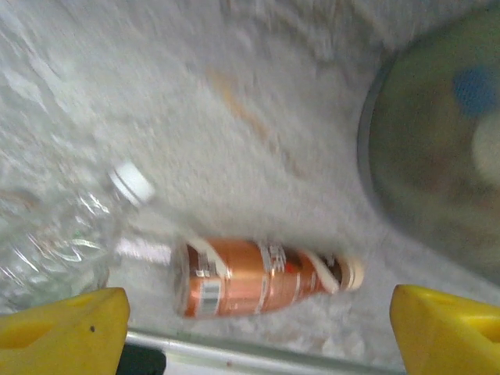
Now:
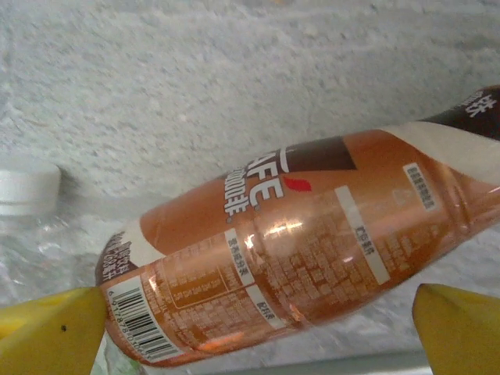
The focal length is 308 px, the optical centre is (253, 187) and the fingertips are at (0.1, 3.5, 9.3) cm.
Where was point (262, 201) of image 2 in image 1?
[277, 271]
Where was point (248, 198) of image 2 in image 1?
[272, 267]
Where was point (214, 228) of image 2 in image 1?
[257, 272]
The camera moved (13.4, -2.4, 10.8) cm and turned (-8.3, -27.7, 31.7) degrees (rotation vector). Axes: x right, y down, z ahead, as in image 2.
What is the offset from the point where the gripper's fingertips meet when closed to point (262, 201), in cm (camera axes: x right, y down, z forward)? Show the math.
Match in image 1: (277, 271)
Lens distortion: small
Corrected for the turn = (277, 271) rotated by (8.3, 27.7, -31.7) degrees = (474, 163)
Parallax in x = 474 − 262 = 212 px
Pixels from centre = 474 − 253 = 221 px
Depth = (focal length × move right − pixels from centre × move ahead) ÷ parallax = (308 × 13.4 − 221 × 10.8) ÷ 212 = (4127.2 − 2386.8) ÷ 212 = 1740.4 ÷ 212 = 8.2 cm
Right of the camera = (x − centre x) × depth ÷ focal length = (262 − 253) × 8.2 ÷ 308 = 0.2 cm
Down from the camera = (y − centre y) × depth ÷ focal length = (201 − 187) × 8.2 ÷ 308 = 0.4 cm
From the fingertips = (right, down, depth) − fingertips = (0.2, 0.4, 8.2) − (0.1, 3.5, 9.3) = (0.1, -3.1, -1.1) cm
Would closing now pinch that exact spot? no
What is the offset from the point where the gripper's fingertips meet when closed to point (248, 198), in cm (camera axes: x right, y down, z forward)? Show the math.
Match in image 1: (272, 267)
Lens distortion: small
Corrected for the turn = (272, 267) rotated by (8.3, 27.7, -31.7) degrees = (465, 162)
Parallax in x = 465 − 248 = 217 px
Pixels from centre = 465 − 253 = 212 px
Depth = (focal length × move right − pixels from centre × move ahead) ÷ parallax = (308 × 13.4 − 212 × 10.8) ÷ 217 = (4127.2 − 2289.6) ÷ 217 = 1837.6 ÷ 217 = 8.5 cm
Right of the camera = (x − centre x) × depth ÷ focal length = (248 − 253) × 8.5 ÷ 308 = -0.1 cm
Down from the camera = (y − centre y) × depth ÷ focal length = (198 − 187) × 8.5 ÷ 308 = 0.3 cm
From the fingertips = (right, down, depth) − fingertips = (-0.1, 0.3, 8.5) − (0.1, 3.5, 9.3) = (-0.2, -3.2, -0.8) cm
Would closing now pinch that exact spot? no
